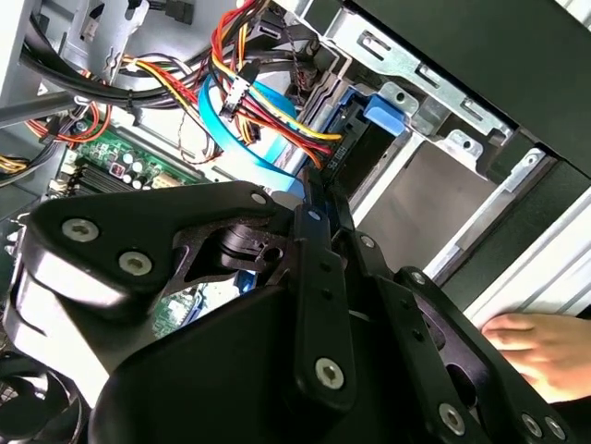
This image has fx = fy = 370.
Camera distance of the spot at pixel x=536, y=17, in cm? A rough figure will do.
12 centimeters
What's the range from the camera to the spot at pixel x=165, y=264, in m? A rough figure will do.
0.07 meters
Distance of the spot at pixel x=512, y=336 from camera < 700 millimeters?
yes
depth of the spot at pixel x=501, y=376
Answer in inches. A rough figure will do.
4 inches
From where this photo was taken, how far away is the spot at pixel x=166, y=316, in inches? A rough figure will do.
15 inches
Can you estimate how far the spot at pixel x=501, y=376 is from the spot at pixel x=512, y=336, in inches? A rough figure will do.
13 inches
